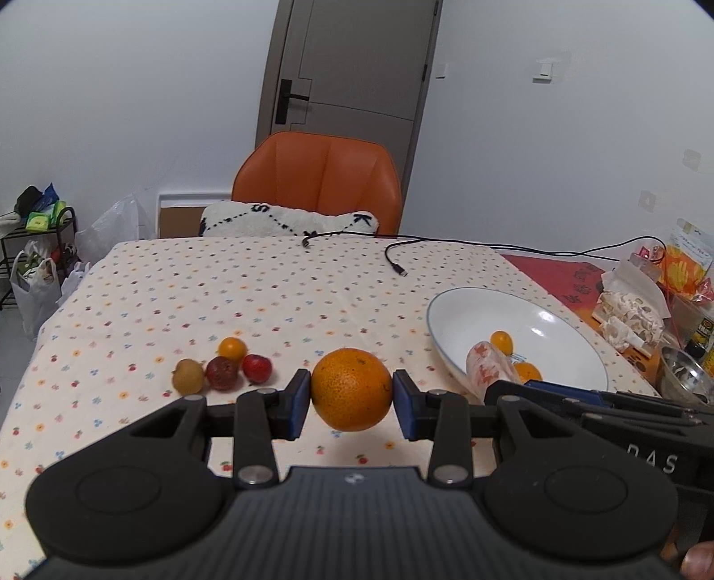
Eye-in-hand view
The spot at [467, 115] and the spot at [255, 373] differ in depth, and the closer of them is the spot at [255, 373].
The spot at [234, 75] and the spot at [335, 153] differ in depth, and the closer of them is the spot at [335, 153].
The spot at [244, 449] and the spot at [169, 522] differ in depth, and the closer of them is the spot at [169, 522].
A string stretched from the spot at [439, 189] to the spot at [335, 153] would measure 84.5 cm.
The estimated depth of the spot at [439, 189] from the camera is 161.9 cm.
